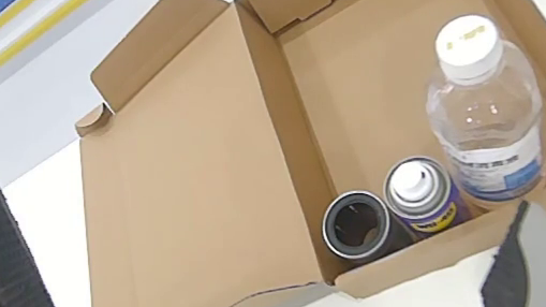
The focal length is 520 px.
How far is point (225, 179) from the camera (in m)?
0.47
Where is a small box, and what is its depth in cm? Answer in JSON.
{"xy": [273, 102], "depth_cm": 46.6}
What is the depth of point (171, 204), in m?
0.50
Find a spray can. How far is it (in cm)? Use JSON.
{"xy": [421, 192], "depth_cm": 32.3}
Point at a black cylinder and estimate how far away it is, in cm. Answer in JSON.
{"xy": [358, 224], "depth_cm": 37.8}
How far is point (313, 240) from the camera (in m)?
0.39
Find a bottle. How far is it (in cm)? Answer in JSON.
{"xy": [483, 90], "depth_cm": 26.7}
